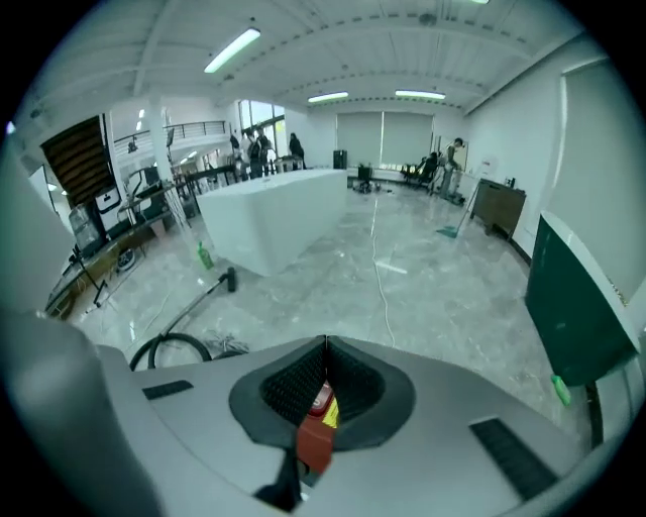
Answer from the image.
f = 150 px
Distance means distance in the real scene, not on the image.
Going straight from point 346,314 to point 321,229 covers 953 mm.
Measured from the camera, point 191,256 is 1379 mm away.
The camera is separated from point 321,229 by 1526 mm.
